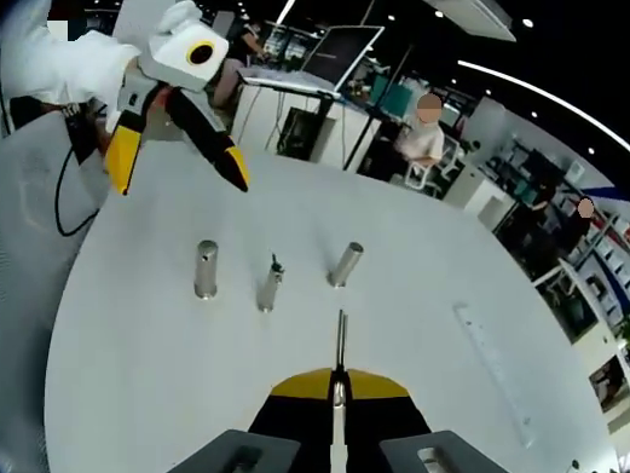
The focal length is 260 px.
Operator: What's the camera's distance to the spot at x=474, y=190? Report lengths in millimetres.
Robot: 2839 millimetres from the camera.
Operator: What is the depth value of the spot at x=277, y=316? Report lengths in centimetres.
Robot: That's 26.7 centimetres.
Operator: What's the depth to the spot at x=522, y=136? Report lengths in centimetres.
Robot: About 389.9 centimetres from the camera.
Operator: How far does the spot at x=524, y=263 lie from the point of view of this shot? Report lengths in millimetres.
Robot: Estimated at 3196 millimetres.
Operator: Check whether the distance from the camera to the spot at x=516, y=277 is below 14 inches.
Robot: no
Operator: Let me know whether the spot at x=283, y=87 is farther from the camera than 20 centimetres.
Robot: yes
